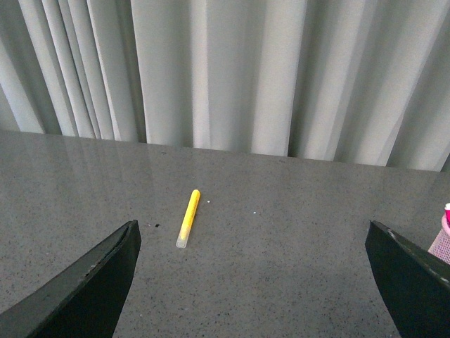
gap between jaw tips and the yellow-green pen at (x=181, y=241)? Tell me briefly.

From the fingertips, the distance to the yellow-green pen at (x=181, y=241) comes to 339 mm.

